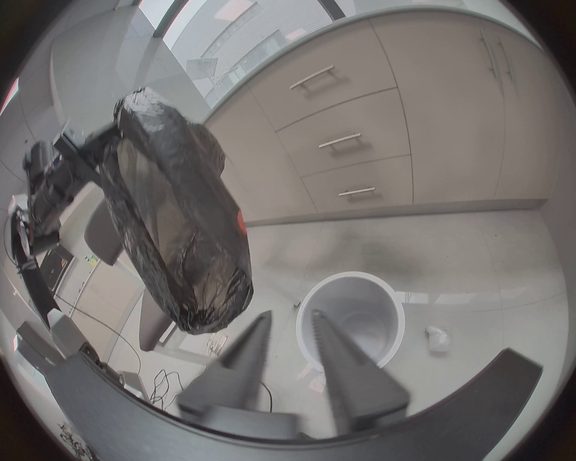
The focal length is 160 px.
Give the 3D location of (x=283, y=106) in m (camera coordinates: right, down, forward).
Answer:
(-0.014, -0.432, 0.457)

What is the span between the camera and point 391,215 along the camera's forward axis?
0.692m

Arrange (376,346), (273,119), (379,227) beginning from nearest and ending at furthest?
1. (376,346)
2. (273,119)
3. (379,227)

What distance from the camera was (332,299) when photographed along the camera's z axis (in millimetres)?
399

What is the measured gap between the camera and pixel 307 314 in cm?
34.8

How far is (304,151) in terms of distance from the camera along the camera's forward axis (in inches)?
22.43

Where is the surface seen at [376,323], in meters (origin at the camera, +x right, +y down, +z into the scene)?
(0.286, 0.299, 0.410)

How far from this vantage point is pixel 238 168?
77.1 centimetres

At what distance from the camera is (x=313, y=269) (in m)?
0.721

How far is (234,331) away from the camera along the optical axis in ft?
2.169

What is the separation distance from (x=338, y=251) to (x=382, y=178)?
376 mm

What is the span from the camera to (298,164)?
2.061 ft

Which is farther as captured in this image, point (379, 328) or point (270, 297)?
point (270, 297)

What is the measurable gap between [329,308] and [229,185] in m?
0.853

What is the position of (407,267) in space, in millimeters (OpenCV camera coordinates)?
(458, 143, 494)

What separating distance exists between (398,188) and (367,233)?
0.263 metres

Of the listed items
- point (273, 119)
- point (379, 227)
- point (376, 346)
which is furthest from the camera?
point (379, 227)

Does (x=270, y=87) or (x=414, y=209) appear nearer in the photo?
(x=270, y=87)

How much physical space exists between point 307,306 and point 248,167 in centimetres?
68.0

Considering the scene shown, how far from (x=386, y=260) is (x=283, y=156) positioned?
0.610 metres

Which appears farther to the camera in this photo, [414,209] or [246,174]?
[246,174]

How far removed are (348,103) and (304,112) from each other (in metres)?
0.152

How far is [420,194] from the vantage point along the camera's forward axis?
0.490 metres
